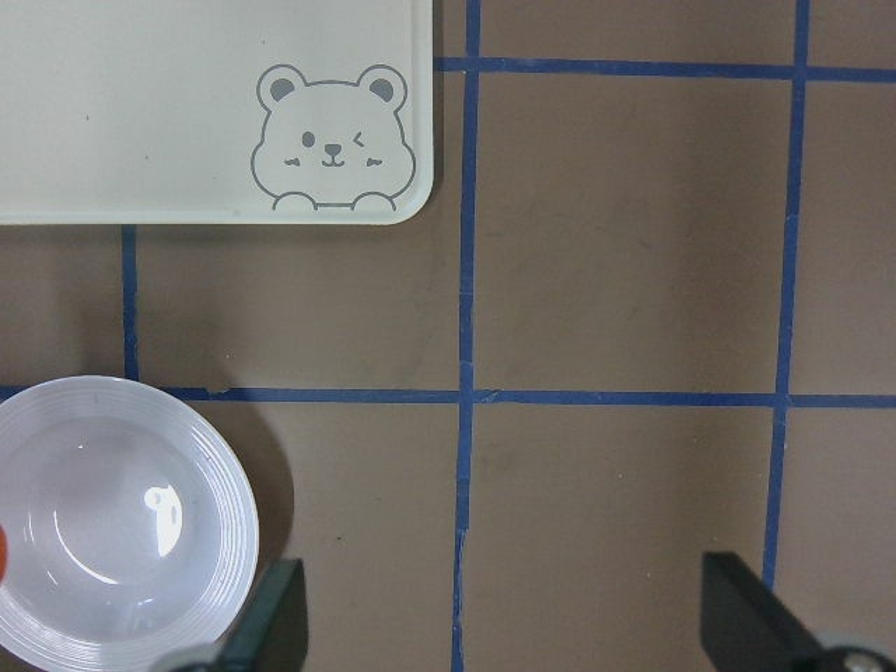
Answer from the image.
Prompt: What forward distance along the gripper's pointing direction separates the fingertips from the tray near 168,126?
[a] 32 cm
[b] 15 cm
[c] 68 cm
Response: [a]

Prompt: how much do i slide the jaws over and up or down so they're lined up on the tray near 168,126
[a] left by 21 cm; down by 17 cm
[b] left by 21 cm; up by 17 cm
[c] right by 21 cm; down by 17 cm
[d] right by 21 cm; up by 17 cm
Response: [b]

